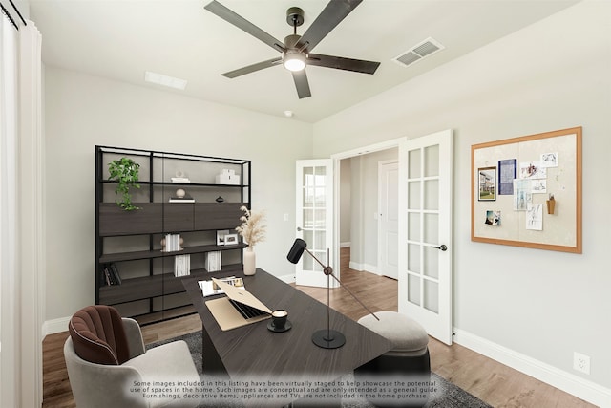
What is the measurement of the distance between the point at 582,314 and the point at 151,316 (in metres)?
4.12

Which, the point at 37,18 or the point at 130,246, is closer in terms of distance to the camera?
the point at 37,18

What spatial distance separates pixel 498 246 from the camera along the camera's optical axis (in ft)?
7.77

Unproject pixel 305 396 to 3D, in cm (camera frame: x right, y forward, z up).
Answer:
(0, 93, -68)

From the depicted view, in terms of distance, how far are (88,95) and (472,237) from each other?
14.5ft

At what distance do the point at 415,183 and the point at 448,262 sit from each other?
0.93 meters

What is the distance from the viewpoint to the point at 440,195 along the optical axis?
2.71m

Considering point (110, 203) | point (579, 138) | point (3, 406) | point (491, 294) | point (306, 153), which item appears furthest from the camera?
point (306, 153)

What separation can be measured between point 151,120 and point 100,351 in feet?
9.92

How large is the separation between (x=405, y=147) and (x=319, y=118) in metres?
1.95

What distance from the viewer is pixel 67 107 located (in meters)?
2.91

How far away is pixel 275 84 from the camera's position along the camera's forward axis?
10.6 feet

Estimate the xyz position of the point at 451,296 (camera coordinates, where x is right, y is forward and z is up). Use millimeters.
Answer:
(1461, 2637, -929)

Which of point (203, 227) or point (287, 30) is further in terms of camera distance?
point (203, 227)

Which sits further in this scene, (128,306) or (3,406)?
(128,306)

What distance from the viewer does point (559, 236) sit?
1983 mm

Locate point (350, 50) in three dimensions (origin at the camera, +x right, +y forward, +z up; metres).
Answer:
(0.43, 2.49, 1.46)

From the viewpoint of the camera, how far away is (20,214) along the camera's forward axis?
168cm

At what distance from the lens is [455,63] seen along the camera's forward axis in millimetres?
2633

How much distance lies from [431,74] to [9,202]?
3.68 metres

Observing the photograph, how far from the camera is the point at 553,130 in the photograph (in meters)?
2.03

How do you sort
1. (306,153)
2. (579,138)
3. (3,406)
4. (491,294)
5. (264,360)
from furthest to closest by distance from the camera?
1. (306,153)
2. (491,294)
3. (579,138)
4. (3,406)
5. (264,360)

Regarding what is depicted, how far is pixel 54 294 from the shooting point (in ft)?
9.43
